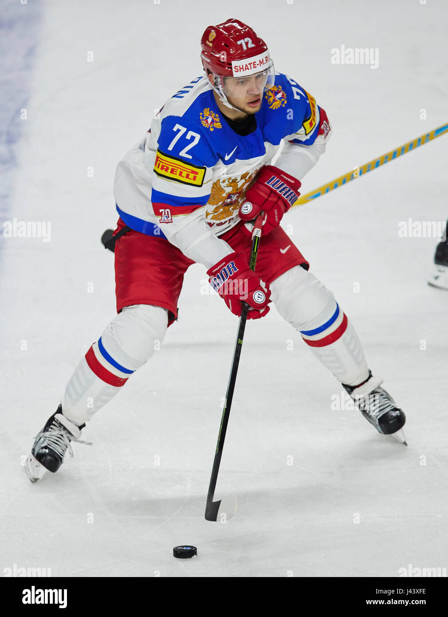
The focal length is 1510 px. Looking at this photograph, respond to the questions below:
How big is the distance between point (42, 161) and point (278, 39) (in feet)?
9.99

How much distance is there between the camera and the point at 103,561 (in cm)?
390

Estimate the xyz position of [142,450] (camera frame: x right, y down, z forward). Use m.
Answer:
(-0.27, 0.48, 5.09)

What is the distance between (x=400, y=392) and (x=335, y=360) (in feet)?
2.91

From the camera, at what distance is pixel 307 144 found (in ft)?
16.7

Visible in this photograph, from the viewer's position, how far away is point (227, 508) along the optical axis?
4.23 meters

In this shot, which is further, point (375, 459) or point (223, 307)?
point (223, 307)

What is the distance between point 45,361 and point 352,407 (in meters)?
1.40

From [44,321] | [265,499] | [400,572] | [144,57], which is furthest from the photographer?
[144,57]

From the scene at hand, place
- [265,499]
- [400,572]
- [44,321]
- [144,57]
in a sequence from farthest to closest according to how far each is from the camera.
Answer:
[144,57] > [44,321] > [265,499] > [400,572]

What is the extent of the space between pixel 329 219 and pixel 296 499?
12.9ft

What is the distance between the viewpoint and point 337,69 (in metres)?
11.0

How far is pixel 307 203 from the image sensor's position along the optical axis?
851 cm

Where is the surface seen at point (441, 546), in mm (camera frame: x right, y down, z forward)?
(560, 613, 3891)

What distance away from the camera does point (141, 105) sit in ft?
34.1

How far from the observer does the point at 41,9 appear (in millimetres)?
12031

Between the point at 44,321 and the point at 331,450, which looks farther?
the point at 44,321

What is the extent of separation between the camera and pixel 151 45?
11539 mm

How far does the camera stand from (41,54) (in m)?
11.1

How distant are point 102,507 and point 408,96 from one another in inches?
252

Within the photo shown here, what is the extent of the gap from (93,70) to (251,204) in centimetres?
645
